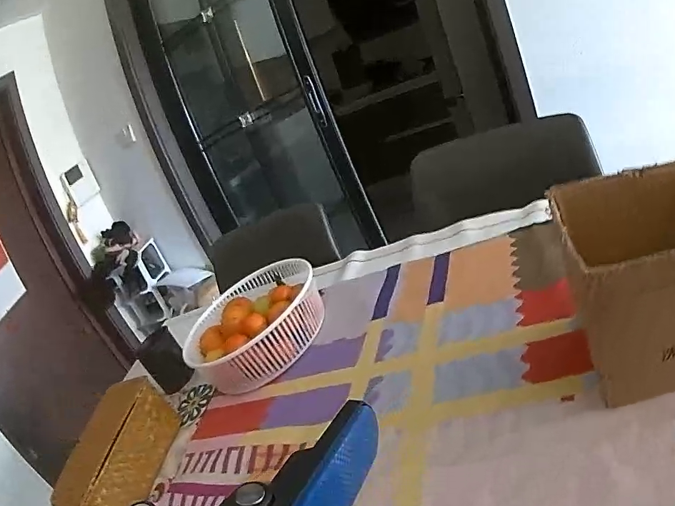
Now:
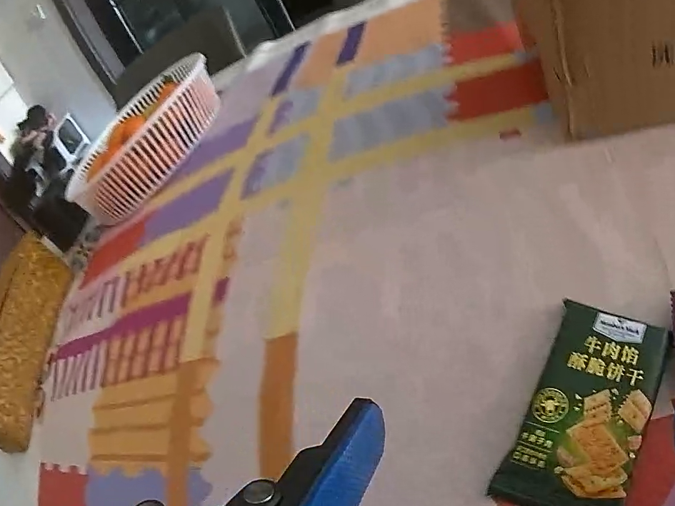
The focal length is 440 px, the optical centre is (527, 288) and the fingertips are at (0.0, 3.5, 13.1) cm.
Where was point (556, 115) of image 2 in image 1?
[600, 384]
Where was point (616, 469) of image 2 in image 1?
out of view
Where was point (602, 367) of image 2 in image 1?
out of view
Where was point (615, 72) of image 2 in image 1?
[637, 369]
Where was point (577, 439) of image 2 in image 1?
out of view
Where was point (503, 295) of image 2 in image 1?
out of view
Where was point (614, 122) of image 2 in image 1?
[638, 396]
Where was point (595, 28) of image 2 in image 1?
[622, 348]
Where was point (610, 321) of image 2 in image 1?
out of view
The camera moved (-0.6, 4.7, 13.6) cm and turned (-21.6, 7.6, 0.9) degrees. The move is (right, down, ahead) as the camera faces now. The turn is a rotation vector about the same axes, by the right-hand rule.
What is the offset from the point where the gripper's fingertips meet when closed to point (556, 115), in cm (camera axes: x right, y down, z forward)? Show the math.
Same point in image 1: (600, 384)
Lens distortion: too large to triangulate
Depth by eye ≈ 25.9 cm
Right of the camera ≈ 1.8 cm
Down from the camera ≈ -10.8 cm
Offset = (right, down, depth) - fingertips = (1.8, -10.8, 25.9) - (0.0, 3.5, 13.1) = (1.8, -14.3, 12.8) cm
Would closing now pinch that exact spot? no
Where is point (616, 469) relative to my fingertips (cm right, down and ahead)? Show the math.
Same point in image 1: out of view, so can't triangulate
Depth by eye ≈ 14.9 cm
Right of the camera ≈ 3.3 cm
Down from the camera ≈ 6.6 cm
Offset = (right, down, depth) - fingertips = (3.3, 6.6, 14.9) - (0.0, 3.5, 13.1) = (3.3, 3.1, 1.8) cm
Would closing now pinch that exact spot? no
